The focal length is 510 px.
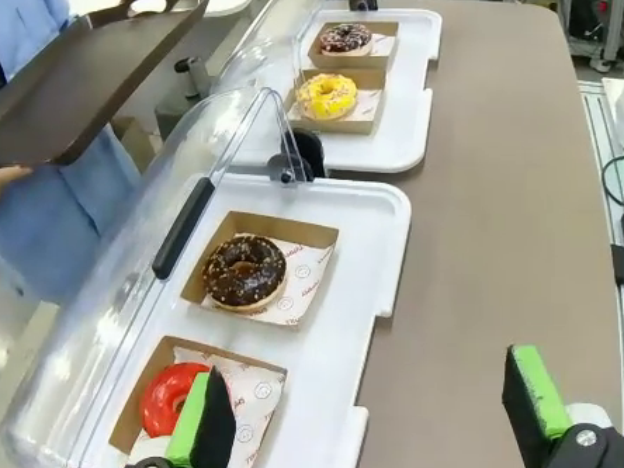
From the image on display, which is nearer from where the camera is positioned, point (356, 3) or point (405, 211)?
point (405, 211)

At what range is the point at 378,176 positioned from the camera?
652 mm

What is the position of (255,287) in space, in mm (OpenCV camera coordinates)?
(-60, 56, 530)

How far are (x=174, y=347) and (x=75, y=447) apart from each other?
0.713 feet

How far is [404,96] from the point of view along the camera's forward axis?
74.9cm

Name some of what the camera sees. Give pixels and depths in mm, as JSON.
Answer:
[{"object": "red donut", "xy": [169, 397], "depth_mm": 451}]

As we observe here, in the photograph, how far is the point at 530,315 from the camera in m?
0.492

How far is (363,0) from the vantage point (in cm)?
90.2

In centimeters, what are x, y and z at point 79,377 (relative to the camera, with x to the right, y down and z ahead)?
(-16.1, 10.0, 32.0)

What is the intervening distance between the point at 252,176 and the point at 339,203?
121 millimetres

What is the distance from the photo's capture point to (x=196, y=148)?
446 mm

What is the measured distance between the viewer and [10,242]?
0.623m

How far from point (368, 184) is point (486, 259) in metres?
0.166

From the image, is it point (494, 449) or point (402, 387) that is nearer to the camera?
point (494, 449)

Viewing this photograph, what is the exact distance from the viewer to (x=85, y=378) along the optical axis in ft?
1.040

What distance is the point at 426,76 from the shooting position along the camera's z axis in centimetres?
77.0

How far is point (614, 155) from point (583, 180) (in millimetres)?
312

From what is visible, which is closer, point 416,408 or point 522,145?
point 416,408
